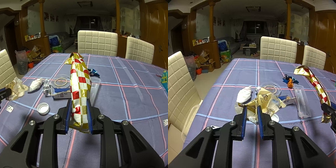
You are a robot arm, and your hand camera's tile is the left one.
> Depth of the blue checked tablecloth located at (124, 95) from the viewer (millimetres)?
~274 millimeters.
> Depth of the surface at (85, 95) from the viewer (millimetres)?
~118 millimeters.
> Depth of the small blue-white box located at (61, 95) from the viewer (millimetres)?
~249 millimeters.
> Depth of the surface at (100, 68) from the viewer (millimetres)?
~430 millimeters.
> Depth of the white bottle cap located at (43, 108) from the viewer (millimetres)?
~222 millimeters.
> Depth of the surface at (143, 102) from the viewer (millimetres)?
~241 millimeters.
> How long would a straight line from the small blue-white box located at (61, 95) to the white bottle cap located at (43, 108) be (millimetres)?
~74 millimeters.
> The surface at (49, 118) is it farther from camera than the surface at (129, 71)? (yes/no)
No.
